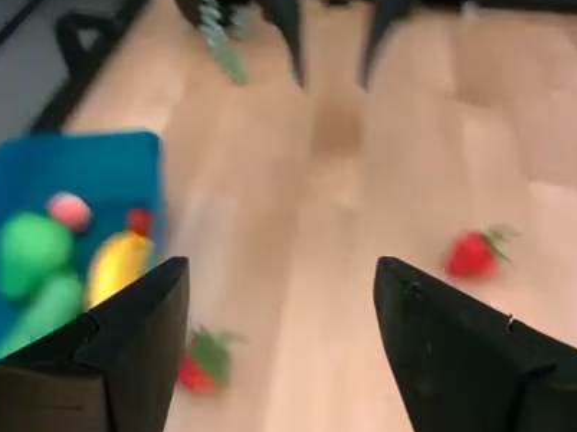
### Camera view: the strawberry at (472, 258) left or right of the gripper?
right

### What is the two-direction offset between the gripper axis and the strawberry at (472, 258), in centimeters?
right by 15.2 cm; down by 9.7 cm

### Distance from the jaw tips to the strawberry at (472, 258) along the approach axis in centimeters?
19.6 cm

